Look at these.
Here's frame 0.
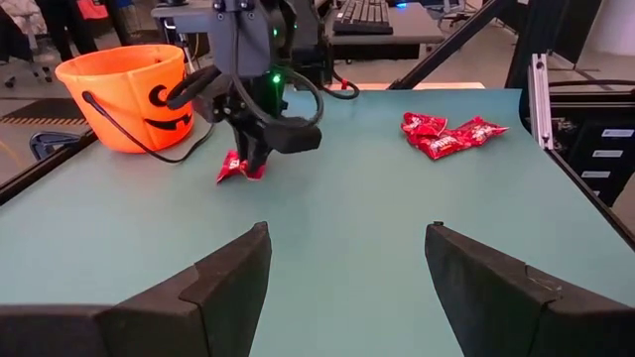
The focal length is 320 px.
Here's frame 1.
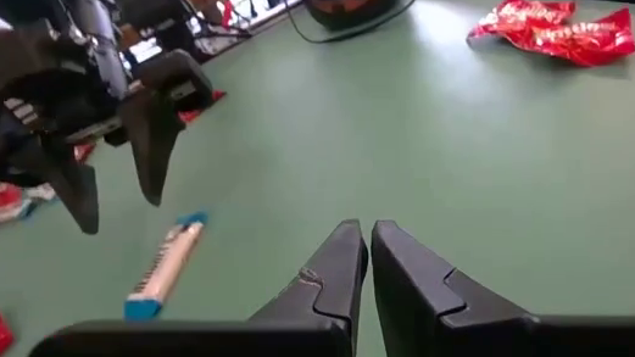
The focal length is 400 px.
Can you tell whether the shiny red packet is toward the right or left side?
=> right
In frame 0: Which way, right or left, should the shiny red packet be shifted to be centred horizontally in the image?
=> left
